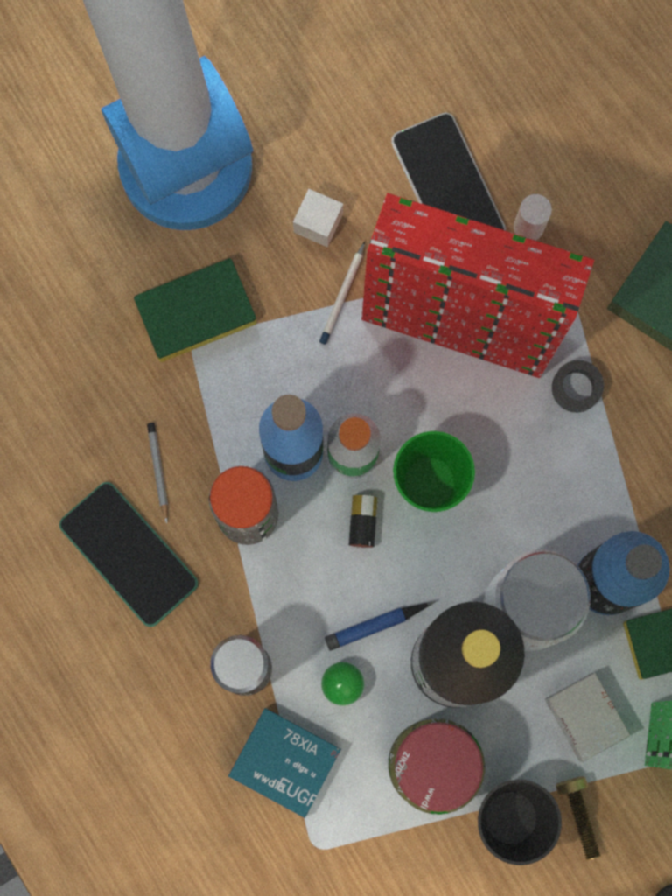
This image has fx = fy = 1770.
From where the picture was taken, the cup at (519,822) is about 1.73 m away.
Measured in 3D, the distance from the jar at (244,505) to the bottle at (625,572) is 0.35 m.
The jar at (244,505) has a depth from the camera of 1.64 m.
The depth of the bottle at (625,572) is 1.59 m.
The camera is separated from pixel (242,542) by 1.74 m.
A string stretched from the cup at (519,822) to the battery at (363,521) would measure 0.33 m.
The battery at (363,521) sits 1.75 m from the camera.
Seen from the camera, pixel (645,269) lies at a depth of 1.79 m.
